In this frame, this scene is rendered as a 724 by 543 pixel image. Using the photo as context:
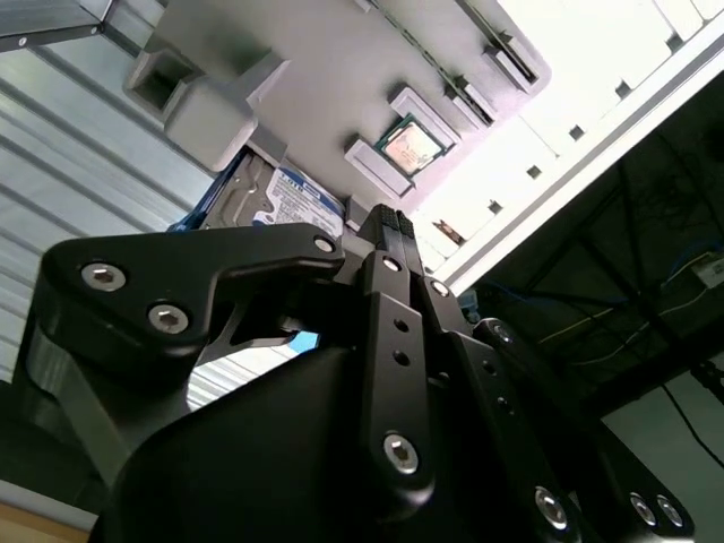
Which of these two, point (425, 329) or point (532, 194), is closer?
point (425, 329)

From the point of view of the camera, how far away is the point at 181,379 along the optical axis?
0.074 metres

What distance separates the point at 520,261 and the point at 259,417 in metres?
1.336

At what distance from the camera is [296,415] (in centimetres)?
7.1

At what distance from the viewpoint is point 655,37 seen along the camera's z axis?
0.300 m

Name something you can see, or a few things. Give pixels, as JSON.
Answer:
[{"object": "blue band", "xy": [296, 179]}]

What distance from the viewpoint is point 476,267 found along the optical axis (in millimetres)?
394

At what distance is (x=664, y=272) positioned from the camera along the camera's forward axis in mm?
1381

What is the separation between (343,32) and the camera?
289 mm

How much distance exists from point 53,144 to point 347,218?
0.748 ft

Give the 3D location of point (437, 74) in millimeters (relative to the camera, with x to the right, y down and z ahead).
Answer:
(52, -133, 304)

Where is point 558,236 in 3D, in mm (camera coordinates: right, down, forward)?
(562, -92, 1269)

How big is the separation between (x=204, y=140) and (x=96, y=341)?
136mm

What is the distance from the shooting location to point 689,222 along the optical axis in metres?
1.293

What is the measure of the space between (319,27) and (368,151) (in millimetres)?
85

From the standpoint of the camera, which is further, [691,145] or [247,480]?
[691,145]

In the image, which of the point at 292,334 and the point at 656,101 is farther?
the point at 656,101

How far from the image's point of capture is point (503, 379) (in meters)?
0.095
